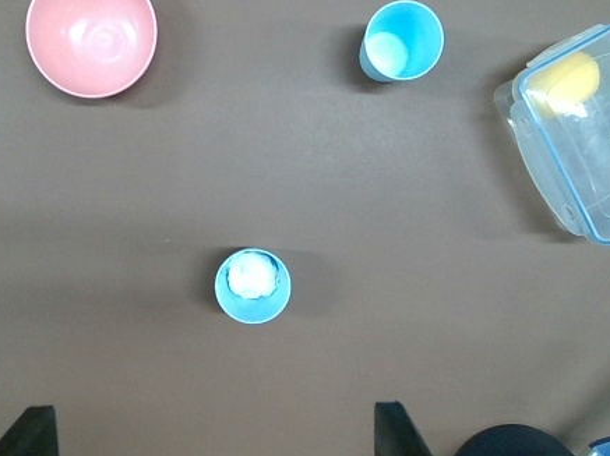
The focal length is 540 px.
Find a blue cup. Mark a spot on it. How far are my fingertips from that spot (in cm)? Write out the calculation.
Where the fingertips would meet: pixel (217, 410), depth ≈ 16.4 cm
Blue cup: pixel (404, 41), depth ≈ 58.8 cm
Forward = object depth - fingertip depth = 58.8 - 16.4 = 42.4 cm
Right of the fingertips ≈ 17.6 cm
Down from the fingertips ≈ -24.9 cm
Distance = sqrt(forward^2 + right^2 + down^2) = sqrt(42.4^2 + 17.6^2 + (-24.9)^2) = 52.2 cm
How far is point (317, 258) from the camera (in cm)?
62.3
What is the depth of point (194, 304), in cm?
62.9
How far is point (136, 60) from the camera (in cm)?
58.4
